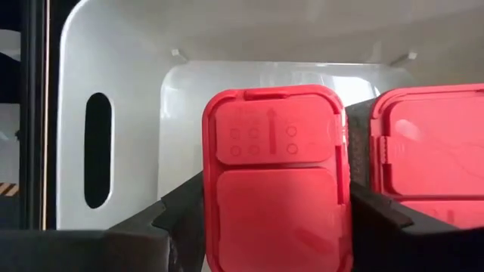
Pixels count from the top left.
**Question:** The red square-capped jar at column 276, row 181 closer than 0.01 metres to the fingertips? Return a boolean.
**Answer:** false

